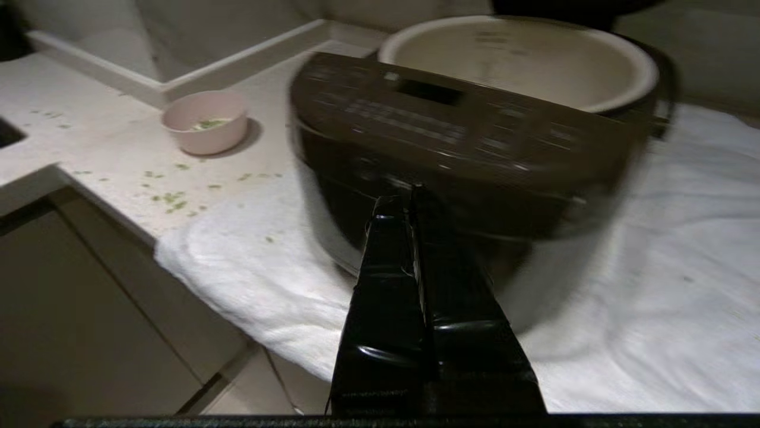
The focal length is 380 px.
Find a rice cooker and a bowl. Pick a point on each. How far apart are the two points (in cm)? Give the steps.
Rice cooker: pixel (494, 110), depth ≈ 22.4 cm
Bowl: pixel (204, 119), depth ≈ 60.0 cm
Gap across the image ≈ 36.2 cm
Depth gap = 60.0 − 22.4 = 37.6 cm
Straight-line distance = √(gap across the image² + depth gap²) = √(36.2² + 37.6²) = 52.2 cm
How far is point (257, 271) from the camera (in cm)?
38.6
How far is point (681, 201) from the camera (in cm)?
42.6
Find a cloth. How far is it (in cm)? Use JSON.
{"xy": [645, 346], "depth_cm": 31.3}
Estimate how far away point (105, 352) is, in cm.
75.9
